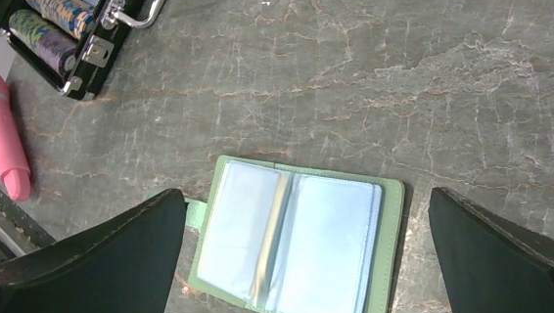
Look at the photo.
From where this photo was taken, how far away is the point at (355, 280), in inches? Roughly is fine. The point at (355, 280) sits about 10 in away.
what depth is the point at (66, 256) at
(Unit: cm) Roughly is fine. About 9 cm.
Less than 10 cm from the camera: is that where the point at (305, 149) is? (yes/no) no
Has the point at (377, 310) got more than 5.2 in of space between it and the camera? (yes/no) yes
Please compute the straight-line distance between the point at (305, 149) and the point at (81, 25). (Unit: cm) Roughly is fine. Straight line: 29 cm.
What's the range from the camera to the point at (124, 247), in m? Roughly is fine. It's roughly 0.10 m from the lens.
